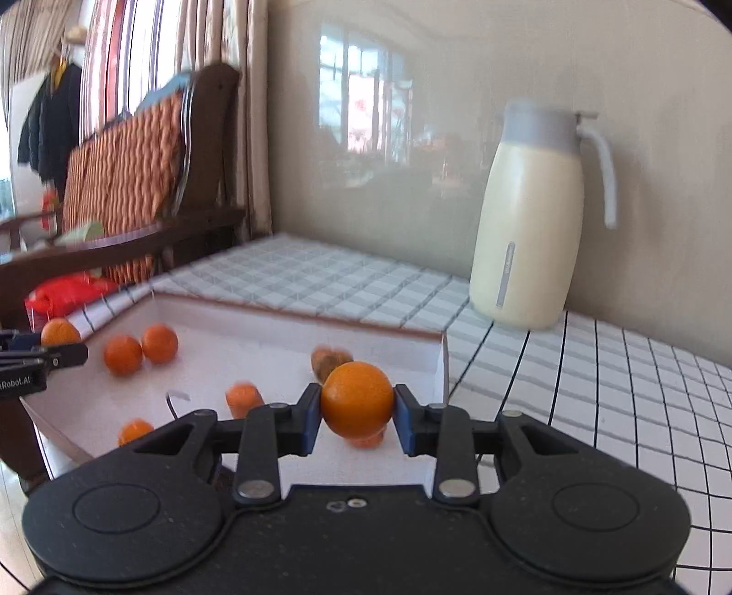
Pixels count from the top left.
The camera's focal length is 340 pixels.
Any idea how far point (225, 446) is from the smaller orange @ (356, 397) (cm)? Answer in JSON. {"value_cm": 5.7}
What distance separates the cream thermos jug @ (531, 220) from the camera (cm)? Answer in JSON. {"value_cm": 33.1}
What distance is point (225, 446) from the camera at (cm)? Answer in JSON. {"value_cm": 8.3}
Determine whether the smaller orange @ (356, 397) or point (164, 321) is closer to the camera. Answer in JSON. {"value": "smaller orange @ (356, 397)"}
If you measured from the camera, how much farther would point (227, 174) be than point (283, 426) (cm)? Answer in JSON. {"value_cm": 59.5}
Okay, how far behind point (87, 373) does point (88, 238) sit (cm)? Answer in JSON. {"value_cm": 52.7}
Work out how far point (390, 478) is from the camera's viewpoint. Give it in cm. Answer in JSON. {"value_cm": 21.0}
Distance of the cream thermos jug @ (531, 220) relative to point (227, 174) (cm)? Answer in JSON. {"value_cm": 63.6}
